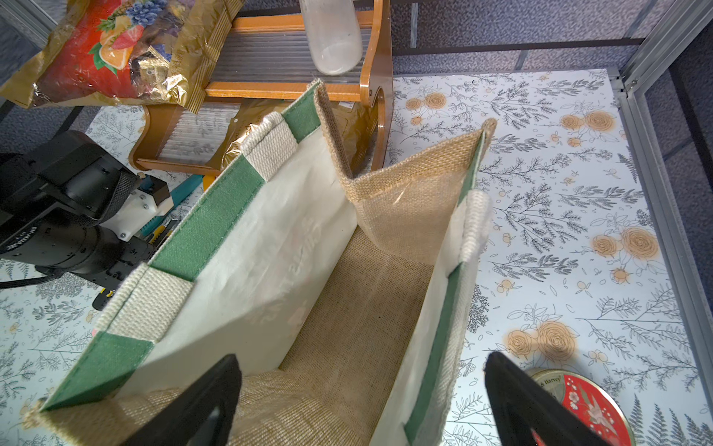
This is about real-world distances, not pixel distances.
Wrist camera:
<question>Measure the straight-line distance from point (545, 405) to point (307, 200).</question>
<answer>22.6 centimeters.</answer>
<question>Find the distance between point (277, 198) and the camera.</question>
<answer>22.1 centimeters.</answer>
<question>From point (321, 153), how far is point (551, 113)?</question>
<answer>42.7 centimeters.</answer>
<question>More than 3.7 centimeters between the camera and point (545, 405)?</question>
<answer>Yes.</answer>
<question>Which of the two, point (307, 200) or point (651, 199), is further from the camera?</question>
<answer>Point (651, 199).</answer>
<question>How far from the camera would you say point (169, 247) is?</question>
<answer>16.2 centimeters.</answer>
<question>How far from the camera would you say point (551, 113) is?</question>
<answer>42.9 centimeters.</answer>
